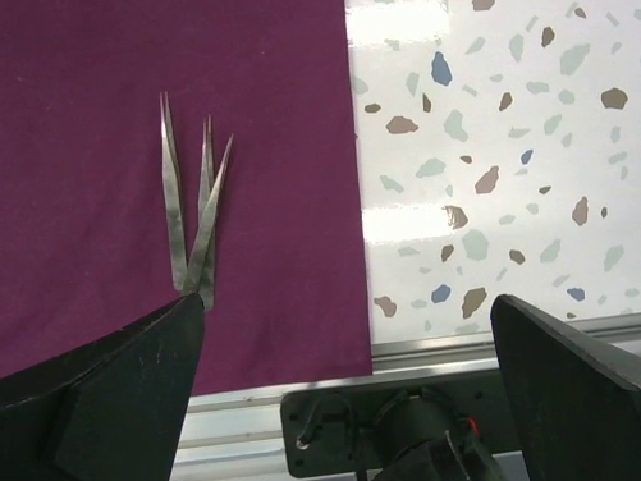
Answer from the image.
nearer the camera, point (296, 381) or point (182, 337) = point (182, 337)
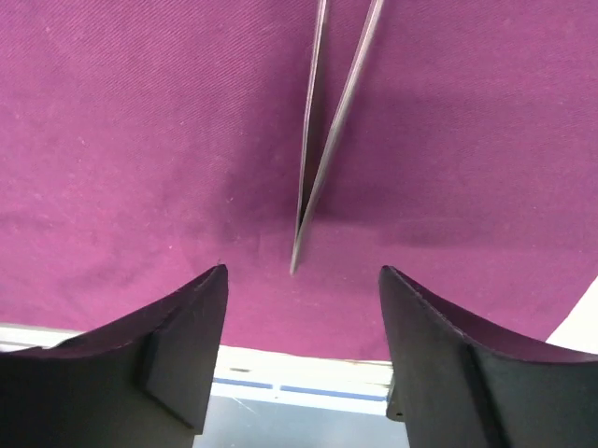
nearer the camera, point (323, 346) or point (106, 253) = point (106, 253)
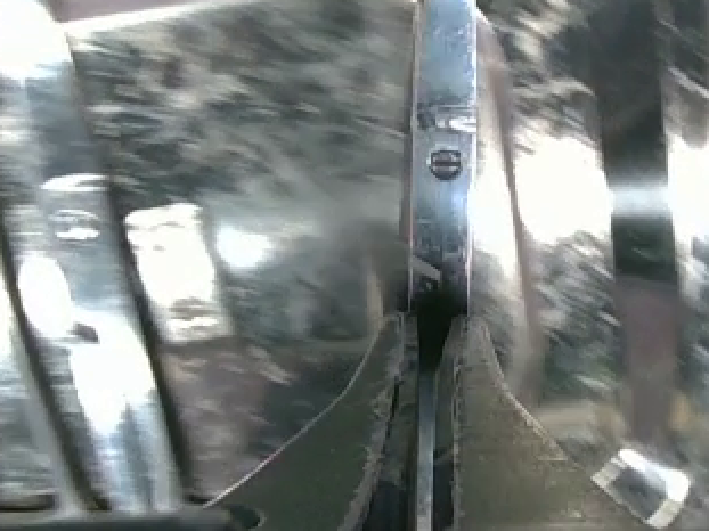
nearer the camera, point (80, 80) or point (110, 384) = point (80, 80)
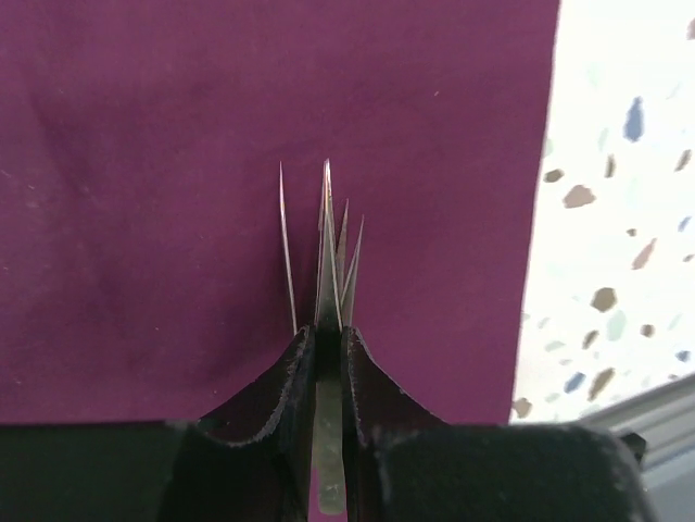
nearer the camera, point (590, 374) or point (71, 98) = point (71, 98)
